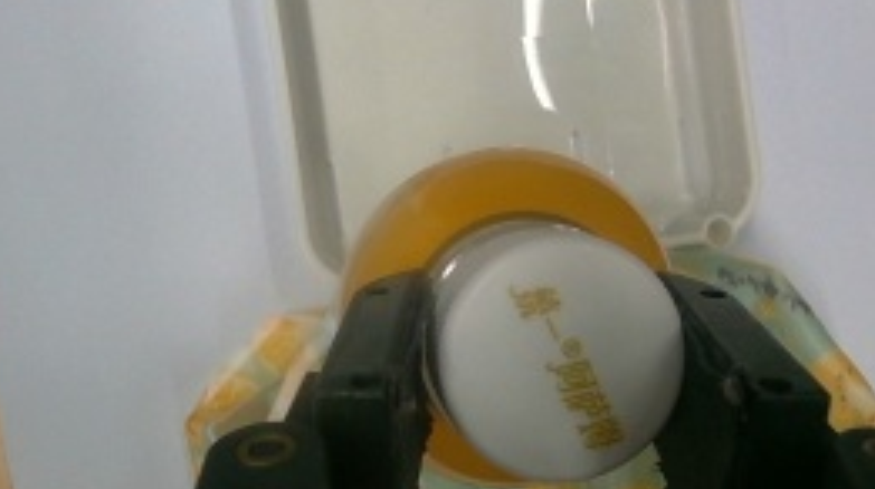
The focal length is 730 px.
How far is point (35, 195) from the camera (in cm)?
31.5
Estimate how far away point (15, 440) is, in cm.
31.8
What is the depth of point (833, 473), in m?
0.071
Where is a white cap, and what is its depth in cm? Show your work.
Location: (558, 346)
Edges: (558, 222), (558, 480)
Span in pixels = 480 - 222 = 258 px
Actual span ≈ 3.3 cm
Distance from the camera = focal length · actual span / span in pixels = 730 · 3.3 / 258 = 9.3 cm
